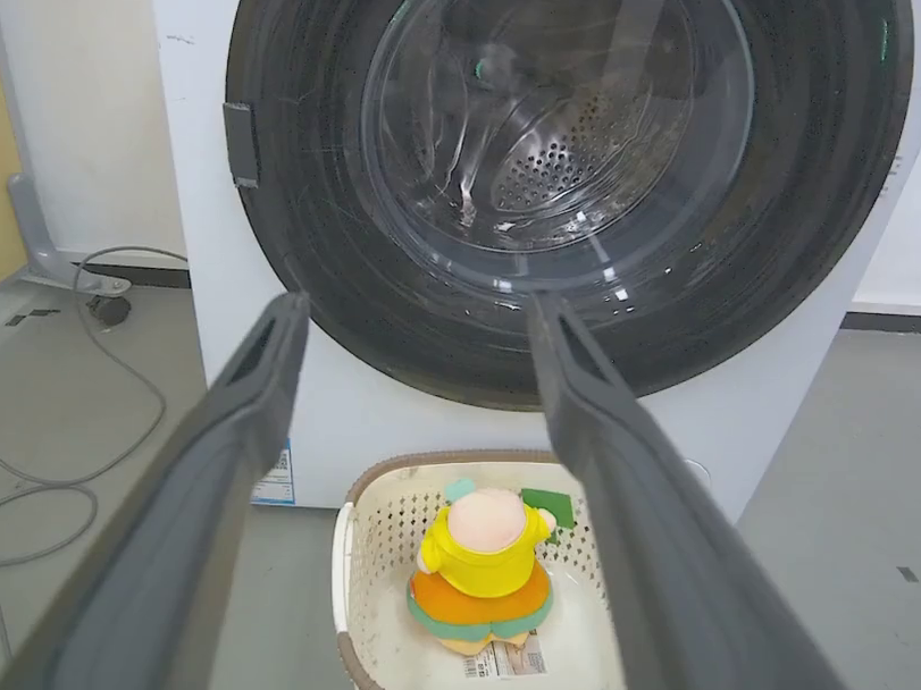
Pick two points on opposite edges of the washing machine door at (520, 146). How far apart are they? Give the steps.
Physical span: about 48.0 cm
Endpoints: (229, 146), (896, 146)
Apparent span = 896 - 229 = 667 px
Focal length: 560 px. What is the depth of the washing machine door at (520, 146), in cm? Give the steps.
Depth = focal length * physical span / apparent span = 560 * 48.0 / 667 = 40.3 cm
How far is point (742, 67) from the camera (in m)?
0.42
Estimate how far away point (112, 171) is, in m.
1.02
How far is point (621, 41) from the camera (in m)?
0.44
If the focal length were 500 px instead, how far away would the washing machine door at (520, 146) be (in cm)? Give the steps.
Depth = focal length * physical span / apparent span = 500 * 48.0 / 667 = 36.0 cm
